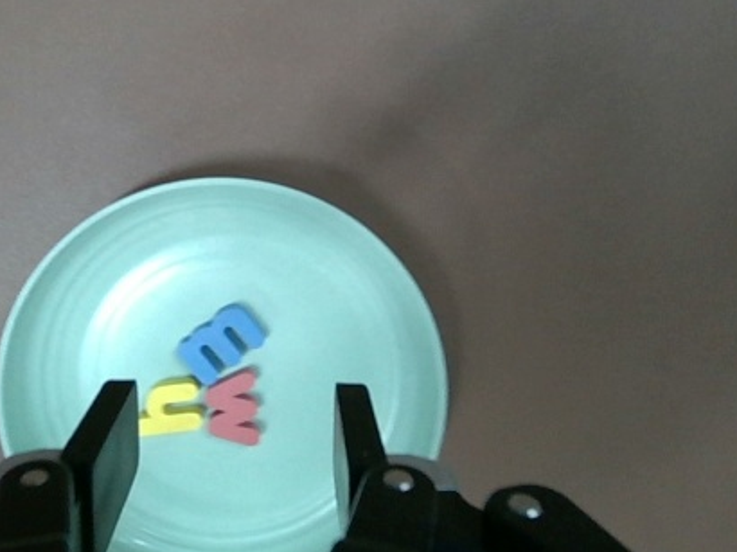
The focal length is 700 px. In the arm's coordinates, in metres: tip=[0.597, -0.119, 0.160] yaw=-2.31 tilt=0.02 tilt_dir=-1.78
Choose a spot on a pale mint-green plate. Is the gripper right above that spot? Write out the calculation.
Pale mint-green plate: pixel (227, 520)
Spot straight below the gripper: (252, 282)
Error right in the picture ≈ -0.015 m
Error up in the picture ≈ -0.118 m
Picture right, in the arm's axes = (cos(yaw), sin(yaw)) = (cos(-2.31), sin(-2.31)) = (-0.674, -0.739)
Picture up, in the arm's axes = (-sin(yaw), cos(yaw)) = (0.739, -0.674)
Move = error right × picture right + error up × picture up = -0.015 × (-0.674, -0.739) + (-0.118) × (0.739, -0.674) = (-0.077, 0.091) m
Target = tip + move = (0.597, -0.119) + (-0.077, 0.091) = (0.520, -0.028) m
Length of the move = √((-0.077)² + 0.091²) = 0.119 m
Lined up (within 0.02 m)? 0.119 ≥ 0.02, so no
